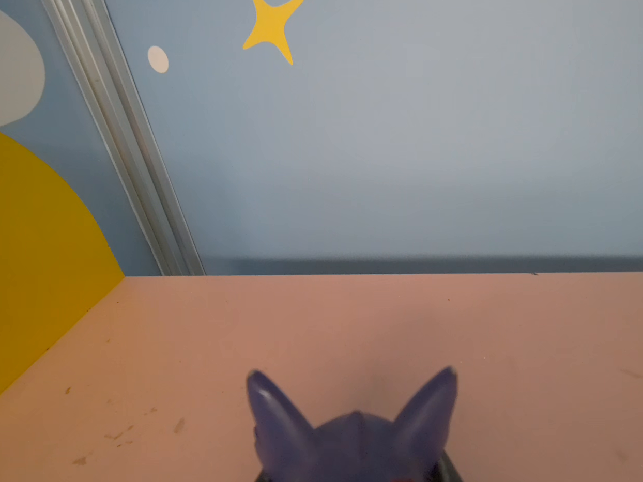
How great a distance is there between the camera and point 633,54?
0.22 meters

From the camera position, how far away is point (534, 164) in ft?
0.88

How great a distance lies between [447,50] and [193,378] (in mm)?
261

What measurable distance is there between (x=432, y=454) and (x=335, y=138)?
26.9 cm

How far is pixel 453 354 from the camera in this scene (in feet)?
0.53

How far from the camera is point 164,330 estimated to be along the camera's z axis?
0.21 meters

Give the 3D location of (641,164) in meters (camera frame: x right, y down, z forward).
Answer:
(0.238, -0.053, 0.244)

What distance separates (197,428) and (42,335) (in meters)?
0.12

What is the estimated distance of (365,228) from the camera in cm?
34.7

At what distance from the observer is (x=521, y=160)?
271 millimetres

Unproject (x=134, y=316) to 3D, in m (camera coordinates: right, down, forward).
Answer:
(-0.117, 0.046, 0.228)

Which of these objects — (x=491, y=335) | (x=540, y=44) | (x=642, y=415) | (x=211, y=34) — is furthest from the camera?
(x=211, y=34)

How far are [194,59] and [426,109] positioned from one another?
0.20 meters

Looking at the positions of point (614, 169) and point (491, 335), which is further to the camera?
point (614, 169)

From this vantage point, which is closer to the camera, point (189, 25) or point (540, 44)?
point (540, 44)

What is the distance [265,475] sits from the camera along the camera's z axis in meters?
0.08

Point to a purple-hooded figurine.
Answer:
[353, 443]

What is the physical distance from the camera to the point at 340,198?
34.1cm
